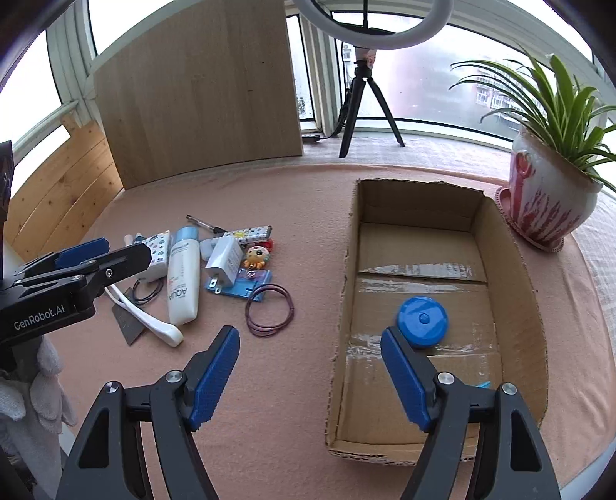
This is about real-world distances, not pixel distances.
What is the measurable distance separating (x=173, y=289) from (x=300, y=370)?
168 mm

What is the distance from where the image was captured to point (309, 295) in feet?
0.792

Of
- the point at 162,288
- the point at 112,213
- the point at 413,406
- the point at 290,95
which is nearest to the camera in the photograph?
the point at 413,406

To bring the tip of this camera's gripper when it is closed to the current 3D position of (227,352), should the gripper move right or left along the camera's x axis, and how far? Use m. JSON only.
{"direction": "left", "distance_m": 0.035}

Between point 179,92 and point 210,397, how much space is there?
55.0cm

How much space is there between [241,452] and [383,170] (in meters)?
0.427

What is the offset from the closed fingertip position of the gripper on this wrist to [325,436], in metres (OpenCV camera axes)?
(0.008, 0.059, -0.020)

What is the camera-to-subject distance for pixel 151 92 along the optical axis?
33.5cm

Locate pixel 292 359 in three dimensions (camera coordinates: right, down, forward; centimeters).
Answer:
(-1.5, 8.4, 20.3)

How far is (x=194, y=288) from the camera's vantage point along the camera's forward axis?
9.53 inches

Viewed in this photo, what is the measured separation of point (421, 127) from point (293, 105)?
315 millimetres

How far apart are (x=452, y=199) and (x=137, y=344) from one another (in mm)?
418

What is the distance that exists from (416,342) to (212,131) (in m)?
0.509

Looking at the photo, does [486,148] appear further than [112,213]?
No

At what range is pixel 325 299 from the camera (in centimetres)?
23.6

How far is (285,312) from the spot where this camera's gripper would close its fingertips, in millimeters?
107

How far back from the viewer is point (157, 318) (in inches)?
9.71

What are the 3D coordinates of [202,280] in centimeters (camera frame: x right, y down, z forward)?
(-13.2, 1.7, 27.2)

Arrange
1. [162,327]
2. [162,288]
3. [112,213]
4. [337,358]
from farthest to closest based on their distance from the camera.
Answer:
[112,213] > [162,288] > [162,327] > [337,358]

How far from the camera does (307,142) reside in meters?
0.470

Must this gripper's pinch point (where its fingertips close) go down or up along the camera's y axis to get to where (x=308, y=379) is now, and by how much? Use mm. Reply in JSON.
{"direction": "down", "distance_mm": 61}

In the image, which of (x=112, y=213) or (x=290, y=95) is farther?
(x=112, y=213)

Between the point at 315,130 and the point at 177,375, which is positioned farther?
the point at 315,130

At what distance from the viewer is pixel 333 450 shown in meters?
0.103

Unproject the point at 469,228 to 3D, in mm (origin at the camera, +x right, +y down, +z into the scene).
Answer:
(205, -49, 251)

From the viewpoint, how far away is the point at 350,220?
20.5 centimetres

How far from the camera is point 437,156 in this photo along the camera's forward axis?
393 millimetres
